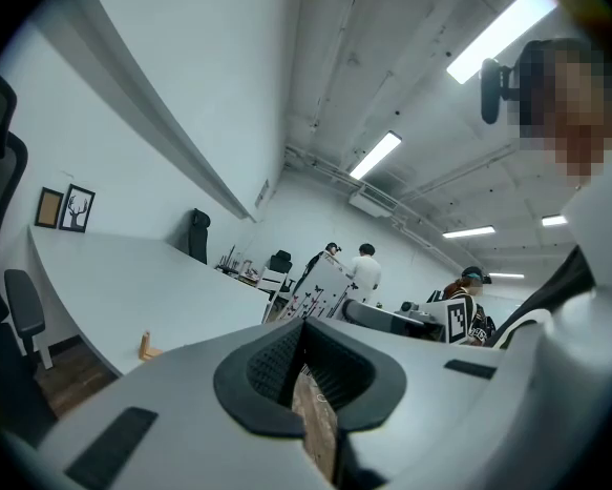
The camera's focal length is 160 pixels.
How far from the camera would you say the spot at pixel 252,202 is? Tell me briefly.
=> About 2.37m.
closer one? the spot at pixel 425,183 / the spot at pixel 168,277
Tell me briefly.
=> Going with the spot at pixel 168,277.
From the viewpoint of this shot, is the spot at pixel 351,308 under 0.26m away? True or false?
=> true
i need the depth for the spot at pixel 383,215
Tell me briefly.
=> Around 3.29m.
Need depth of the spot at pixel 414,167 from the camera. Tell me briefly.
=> That's 2.29m.
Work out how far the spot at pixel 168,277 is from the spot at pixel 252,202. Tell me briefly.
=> Approximately 1.98m.
